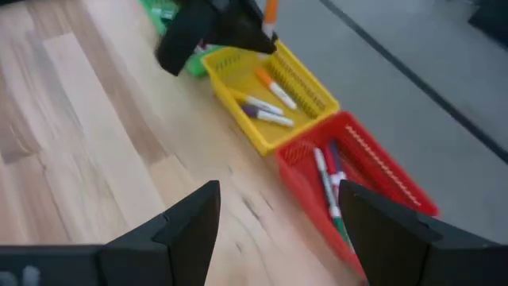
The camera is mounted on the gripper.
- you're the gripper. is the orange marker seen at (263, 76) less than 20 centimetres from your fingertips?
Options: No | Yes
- No
